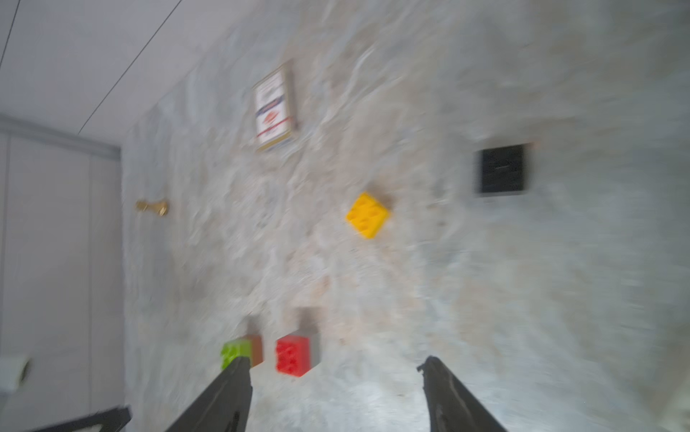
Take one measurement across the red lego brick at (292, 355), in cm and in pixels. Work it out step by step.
Actual span ≈ 3.8 cm
Edge pixels: (276, 356), (310, 355)
Apparent span = √((310 - 276)² + (356 - 355)²) = 34 px
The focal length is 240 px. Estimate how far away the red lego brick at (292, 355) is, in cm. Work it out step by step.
Depth = focal length · actual span / apparent span = 240 · 3.8 / 34 = 26.8 cm
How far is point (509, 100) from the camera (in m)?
0.199
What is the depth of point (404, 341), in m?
0.233
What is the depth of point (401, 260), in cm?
23.9
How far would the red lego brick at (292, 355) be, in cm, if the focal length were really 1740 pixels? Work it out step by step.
Depth = focal length · actual span / apparent span = 1740 · 3.8 / 34 = 194.5 cm
